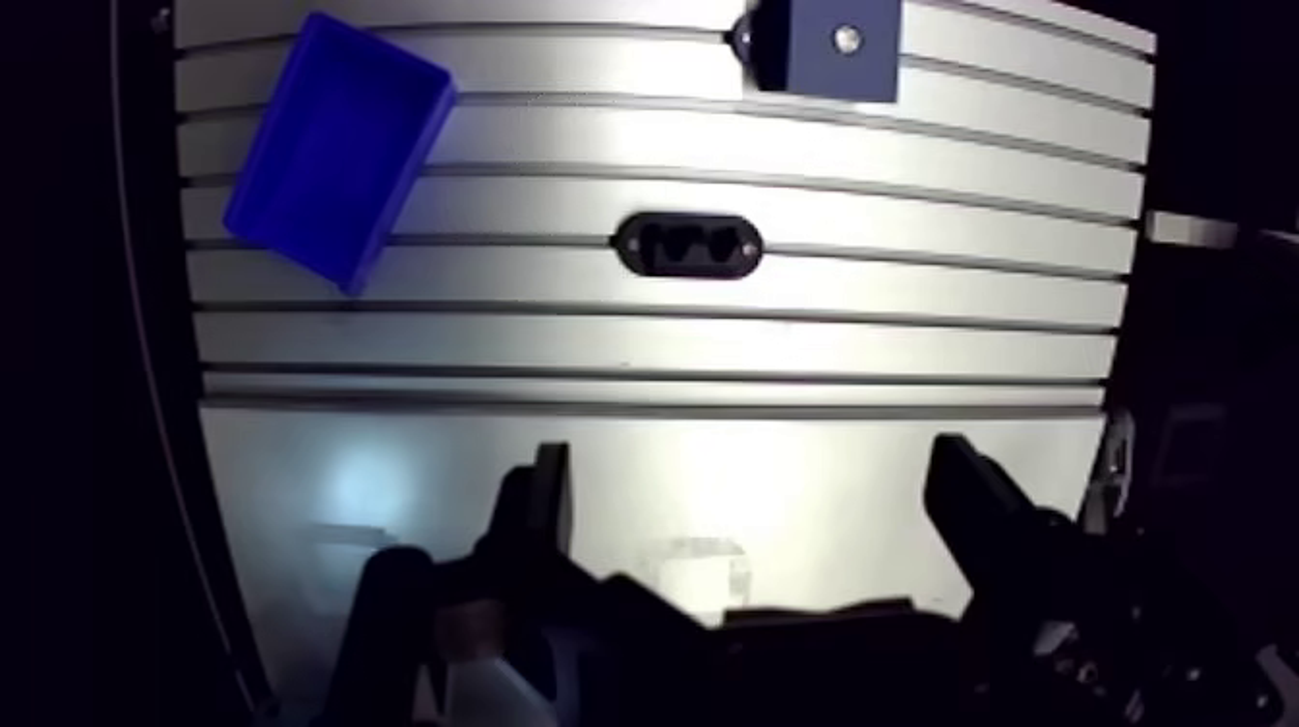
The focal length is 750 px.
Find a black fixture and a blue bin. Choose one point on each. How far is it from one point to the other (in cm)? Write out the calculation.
Black fixture: at (691, 246), depth ≈ 50.5 cm
Blue bin: at (337, 149), depth ≈ 48.3 cm
Gap in the image plane ≈ 25.9 cm
Depth gap = 50.5 − 48.3 = 2.2 cm
Distance = √(gap in the image plane² + depth gap²) = √(25.9² + 2.2²) = 26.0 cm
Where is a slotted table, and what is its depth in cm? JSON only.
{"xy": [638, 416], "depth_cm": 55.6}
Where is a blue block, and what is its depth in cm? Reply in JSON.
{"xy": [830, 47], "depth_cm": 41.2}
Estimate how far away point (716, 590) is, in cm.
61.3
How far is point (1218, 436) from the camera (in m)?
1.767
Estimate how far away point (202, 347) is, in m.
0.529
